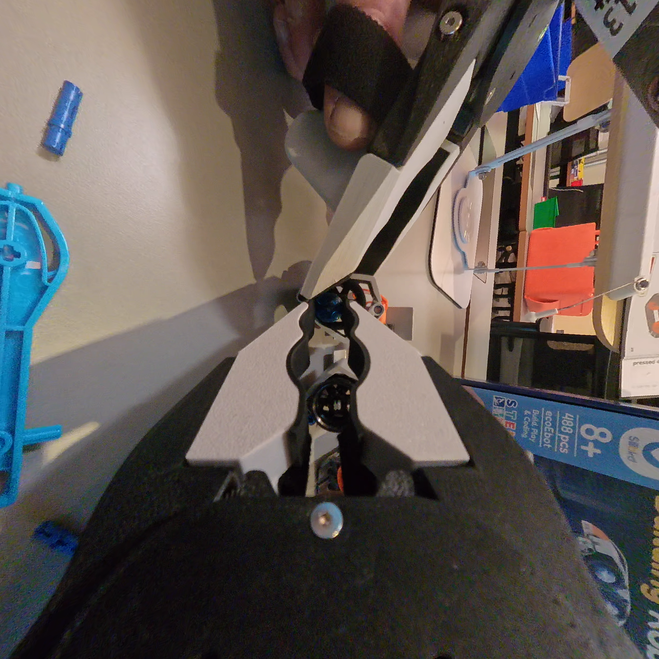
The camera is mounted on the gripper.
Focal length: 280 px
Question: What distance separates the loose blue pin at x=62, y=117 from the camera?
1: 0.04m 2: 0.09m 3: 0.18m 4: 0.02m
Answer: 2

Question: Depth reading at the black wheel hub at x=333, y=404?
1: 0.22m 2: 0.11m 3: 0.16m
Answer: 3

Question: Which of the two, the blue box at x=570, y=438 or the spot at pixel x=492, y=127, is further from the camera?
1: the blue box at x=570, y=438 2: the spot at pixel x=492, y=127
Answer: 2

